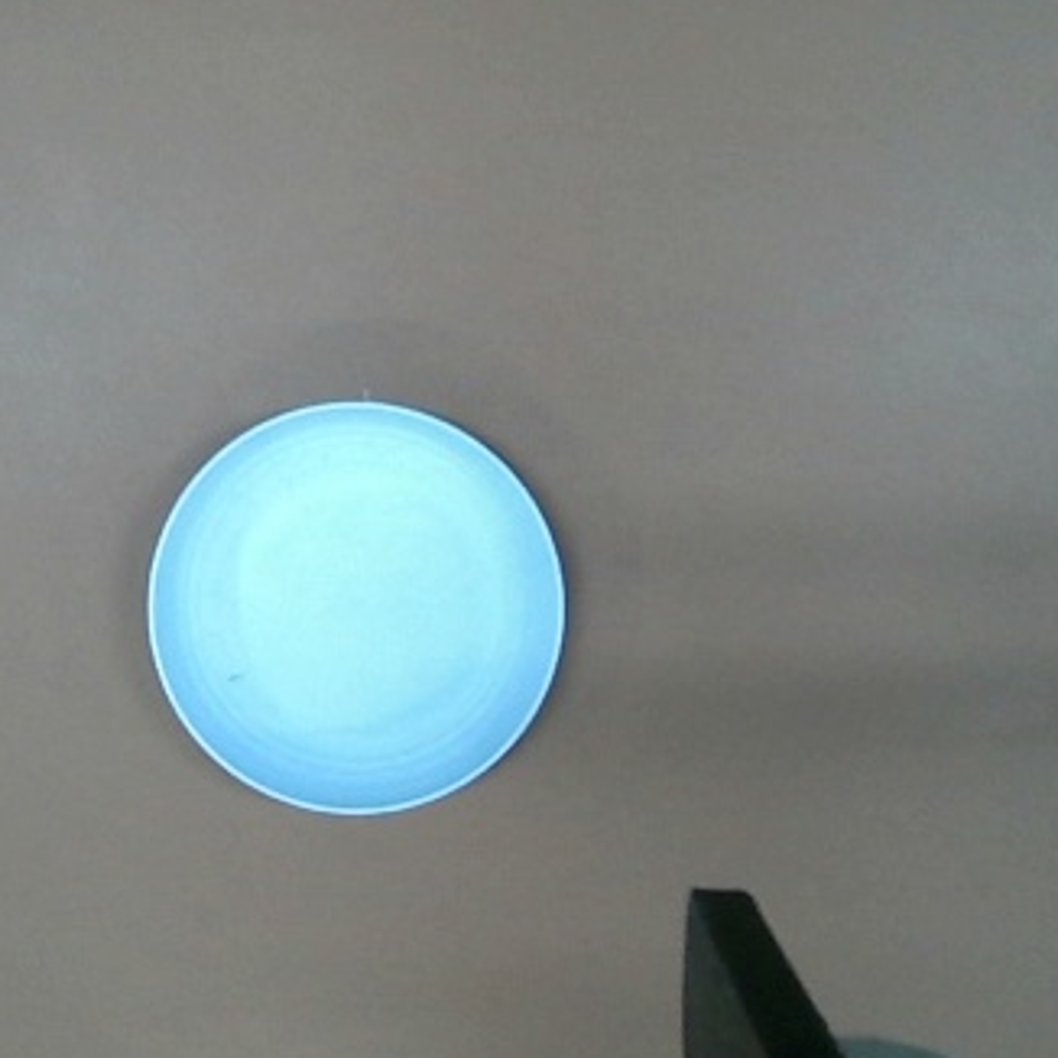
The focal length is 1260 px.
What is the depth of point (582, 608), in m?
0.627
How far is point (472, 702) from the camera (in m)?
0.619
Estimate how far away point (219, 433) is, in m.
0.622
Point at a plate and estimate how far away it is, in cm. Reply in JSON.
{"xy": [358, 572], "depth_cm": 61.9}
